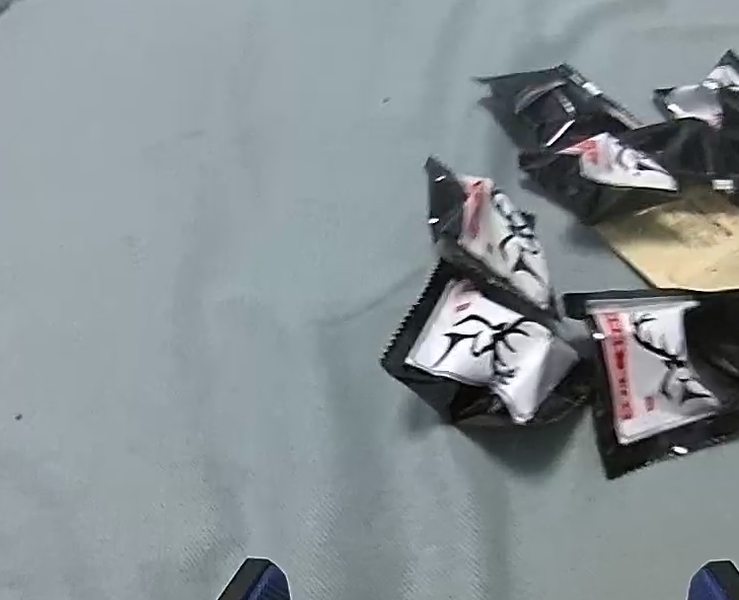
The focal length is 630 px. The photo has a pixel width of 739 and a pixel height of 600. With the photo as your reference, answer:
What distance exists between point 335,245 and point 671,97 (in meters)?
0.206

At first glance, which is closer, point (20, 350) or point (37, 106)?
point (20, 350)

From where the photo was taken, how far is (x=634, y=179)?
238mm

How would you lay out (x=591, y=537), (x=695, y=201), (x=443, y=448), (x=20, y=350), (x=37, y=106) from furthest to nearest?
(x=37, y=106), (x=695, y=201), (x=20, y=350), (x=443, y=448), (x=591, y=537)

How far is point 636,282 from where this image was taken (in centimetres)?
24.1

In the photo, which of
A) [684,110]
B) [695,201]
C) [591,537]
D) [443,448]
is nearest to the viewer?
[591,537]

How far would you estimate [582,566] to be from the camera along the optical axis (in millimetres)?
175

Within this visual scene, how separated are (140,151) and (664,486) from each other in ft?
0.940

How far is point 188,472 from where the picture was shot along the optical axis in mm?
201

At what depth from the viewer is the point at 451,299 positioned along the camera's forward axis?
8.08 inches

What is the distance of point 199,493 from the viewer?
0.643 feet

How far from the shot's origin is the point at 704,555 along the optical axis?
173mm

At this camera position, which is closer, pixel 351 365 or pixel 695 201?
pixel 351 365

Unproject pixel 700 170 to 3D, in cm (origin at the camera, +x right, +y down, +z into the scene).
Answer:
(14.6, -6.4, 25.3)

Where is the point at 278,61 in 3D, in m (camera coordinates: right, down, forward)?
(-0.057, -0.140, 0.348)

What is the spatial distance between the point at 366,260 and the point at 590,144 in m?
0.106

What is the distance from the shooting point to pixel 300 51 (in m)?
0.353

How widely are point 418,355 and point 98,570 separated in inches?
5.07

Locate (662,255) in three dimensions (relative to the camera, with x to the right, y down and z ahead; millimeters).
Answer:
(123, -22, 246)

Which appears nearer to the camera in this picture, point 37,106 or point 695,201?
point 695,201

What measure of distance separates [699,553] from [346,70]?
29.5cm

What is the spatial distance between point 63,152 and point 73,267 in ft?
0.307

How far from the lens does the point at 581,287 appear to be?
0.240 meters
